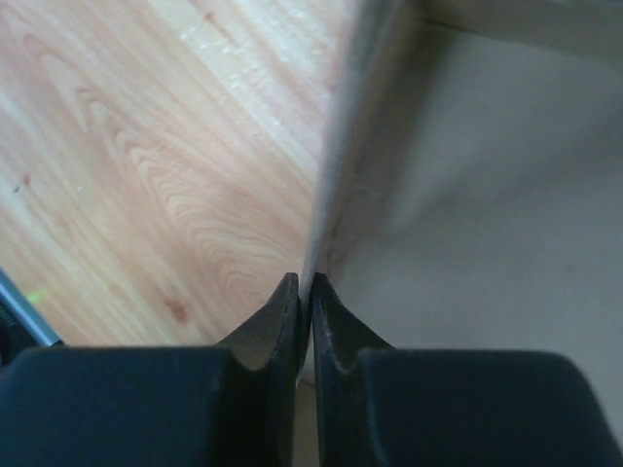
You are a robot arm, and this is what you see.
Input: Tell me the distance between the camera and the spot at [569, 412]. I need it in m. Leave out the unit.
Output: 0.030
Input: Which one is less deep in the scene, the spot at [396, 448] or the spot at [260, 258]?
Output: spot at [396, 448]
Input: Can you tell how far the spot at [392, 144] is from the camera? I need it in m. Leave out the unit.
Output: 0.153
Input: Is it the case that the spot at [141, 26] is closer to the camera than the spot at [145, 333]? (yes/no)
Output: yes
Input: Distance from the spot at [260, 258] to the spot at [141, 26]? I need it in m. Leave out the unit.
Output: 0.124
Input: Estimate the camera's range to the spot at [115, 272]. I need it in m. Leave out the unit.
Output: 0.236
